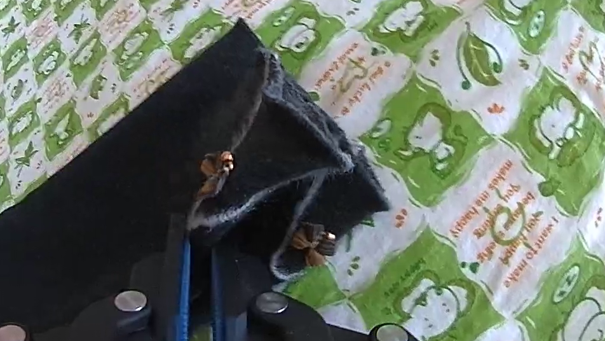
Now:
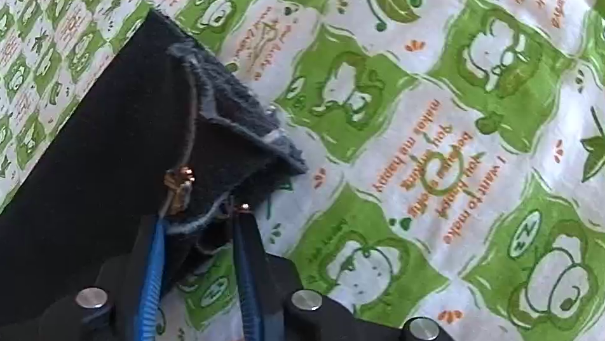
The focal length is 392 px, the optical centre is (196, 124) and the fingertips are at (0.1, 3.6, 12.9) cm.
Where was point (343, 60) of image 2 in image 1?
[429, 110]
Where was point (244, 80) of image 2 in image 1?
[329, 111]
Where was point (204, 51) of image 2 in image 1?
[289, 76]
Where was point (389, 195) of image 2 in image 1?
[463, 241]
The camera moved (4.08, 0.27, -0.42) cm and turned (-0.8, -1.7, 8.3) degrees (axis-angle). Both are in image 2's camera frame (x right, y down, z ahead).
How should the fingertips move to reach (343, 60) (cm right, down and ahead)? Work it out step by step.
Match in image 1: (429, 110)
Lens distortion: too large to triangulate
Depth ≈ 13.7 cm
Right of the camera ≈ 5.5 cm
Down from the camera ≈ -2.4 cm
Offset = (right, down, depth) − fingertips = (5.5, -2.4, 13.7) − (0.1, 3.6, 12.9) = (5.4, -6.0, 0.8) cm
Between the fingers? no
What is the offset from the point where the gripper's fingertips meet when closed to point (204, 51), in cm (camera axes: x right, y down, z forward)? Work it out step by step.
Match in image 1: (289, 76)
Lens distortion: small
Corrected for the turn = (289, 76) rotated by (0.8, 1.7, -8.3) degrees = (293, 56)
Parallax in x = 293 − 204 = 89 px
Pixels from centre = 293 − 196 = 97 px
Depth = (focal length × move right − pixels from centre × move ahead) ÷ parallax = (392 × 4.08 − 97 × (-0.42)) ÷ 89 = (1599.36 − (-40.74)) ÷ 89 = 1640.1 ÷ 89 = 18.4 cm
Right of the camera = (x − centre x) × depth ÷ focal length = (204 − 196) × 18.4 ÷ 392 = 0.4 cm
Down from the camera = (y − centre y) × depth ÷ focal length = (51 − 124) × 18.4 ÷ 392 = -3.4 cm
Offset = (right, down, depth) − fingertips = (0.4, -3.4, 18.4) − (0.1, 3.6, 12.9) = (0.3, -7.0, 5.5) cm
Between the fingers? no
